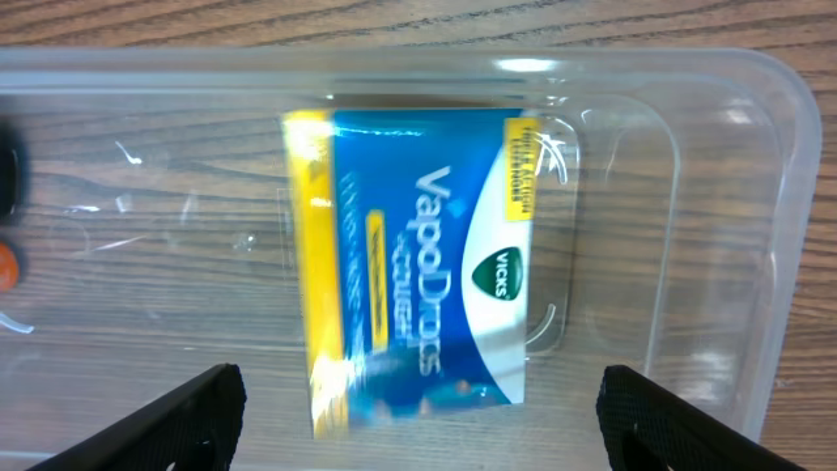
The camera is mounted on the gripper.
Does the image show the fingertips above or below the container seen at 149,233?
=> below
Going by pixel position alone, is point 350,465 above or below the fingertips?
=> below
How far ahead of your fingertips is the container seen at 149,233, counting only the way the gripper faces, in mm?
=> ~107 millimetres
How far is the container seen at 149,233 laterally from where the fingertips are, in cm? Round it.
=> 12 centimetres to the left
